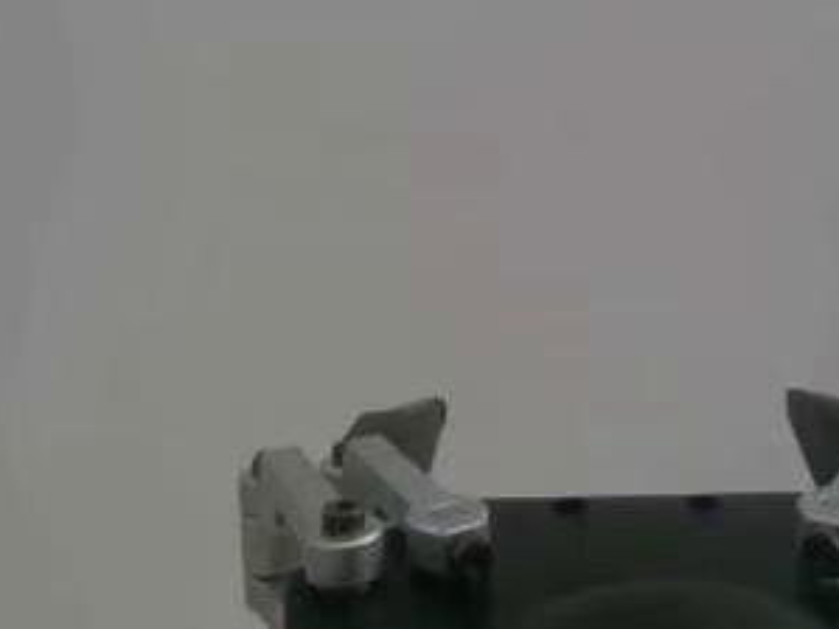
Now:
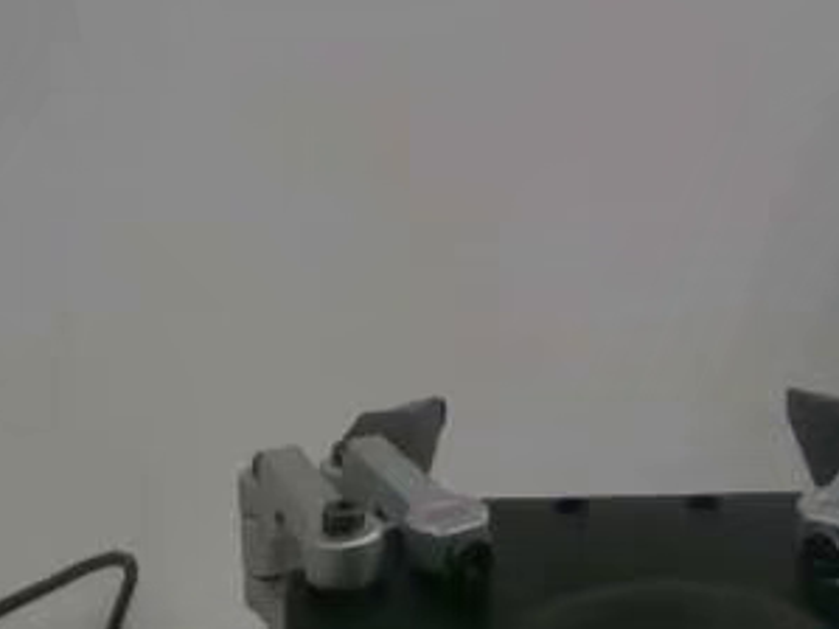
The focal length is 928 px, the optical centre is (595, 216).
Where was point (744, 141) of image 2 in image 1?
[811, 232]
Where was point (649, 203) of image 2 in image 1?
[707, 305]
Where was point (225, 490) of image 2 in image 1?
out of view
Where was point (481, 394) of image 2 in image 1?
hidden
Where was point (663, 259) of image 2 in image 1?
[724, 367]
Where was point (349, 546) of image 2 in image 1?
on the gripper
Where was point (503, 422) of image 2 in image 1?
hidden
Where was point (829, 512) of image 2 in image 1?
on the gripper
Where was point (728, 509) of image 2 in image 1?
on the gripper
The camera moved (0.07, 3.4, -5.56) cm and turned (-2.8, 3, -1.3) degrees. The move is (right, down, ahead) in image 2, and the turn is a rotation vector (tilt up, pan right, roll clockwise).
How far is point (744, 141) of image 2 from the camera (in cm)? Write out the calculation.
Same point in image 1: (811, 232)
Lens distortion: small
Corrected for the turn = (811, 232) rotated by (2.8, -3, 1.3) degrees = (760, 191)
Disparity in y = 191 − 141 = 50 px
Pixels from centre = 191 − 216 = -25 px
Depth = (focal length × move down − pixels from centre × move ahead) ÷ disparity = (928 × 3.4 − (-25) × (-5.56)) ÷ 50 = (3155.2 − 139) ÷ 50 = 3016.2 ÷ 50 = 60.3 cm
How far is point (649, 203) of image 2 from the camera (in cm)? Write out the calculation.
Same point in image 1: (707, 305)
Lens distortion: small
Corrected for the turn = (707, 305) rotated by (2.8, -3, 1.3) degrees = (656, 261)
Disparity in y = 261 − 203 = 58 px
Pixels from centre = 261 − 216 = 45 px
Depth = (focal length × move down − pixels from centre × move ahead) ÷ disparity = (928 × 3.4 − 45 × (-5.56)) ÷ 58 = (3155.2 − (-250.2)) ÷ 58 = 3405.4 ÷ 58 = 58.7 cm
